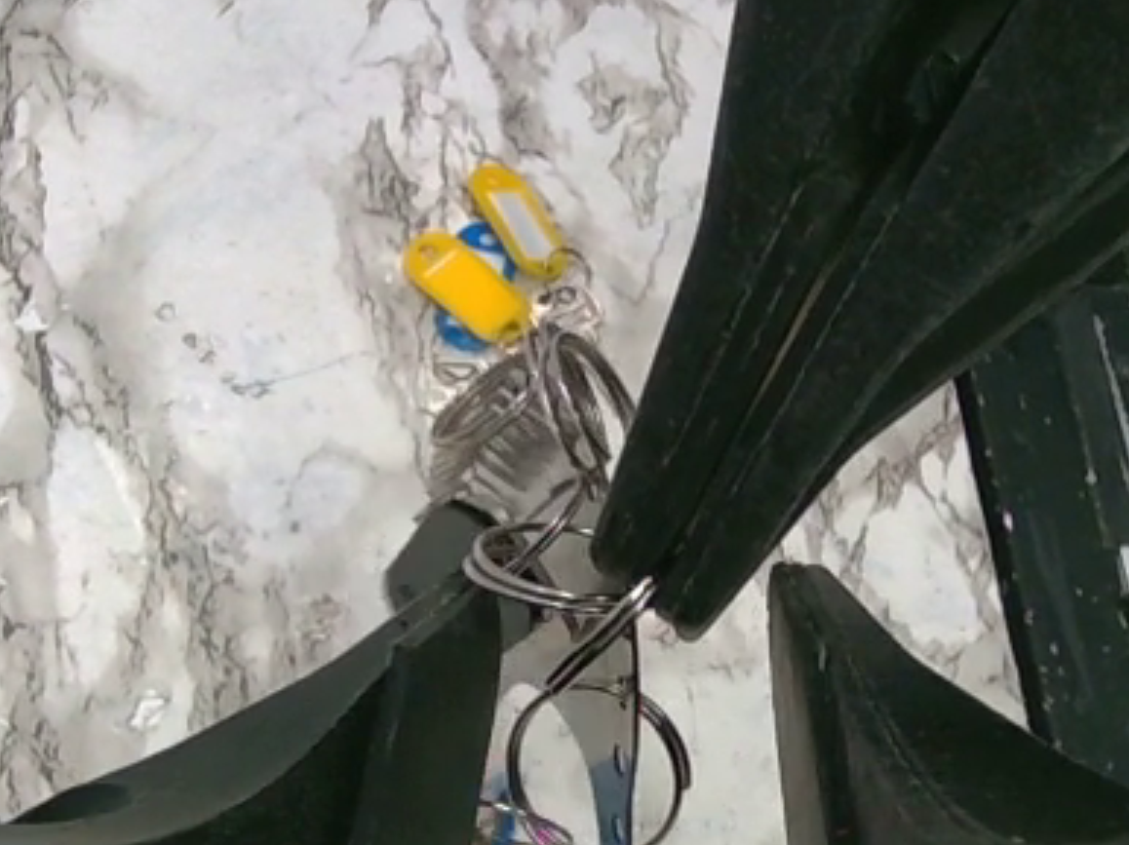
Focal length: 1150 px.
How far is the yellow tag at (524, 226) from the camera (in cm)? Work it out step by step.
True size: about 5.0 cm
Edge pixels: (479, 166), (561, 276)
Size in pixels = sqrt((561 - 479)^2 + (276 - 166)^2) = 137 px
Depth = focal length * true size / size in pixels = 1150 * 5.0 / 137 = 42.0 cm
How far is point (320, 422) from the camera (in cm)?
35.4
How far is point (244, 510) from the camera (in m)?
0.338
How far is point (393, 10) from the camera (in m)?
0.416
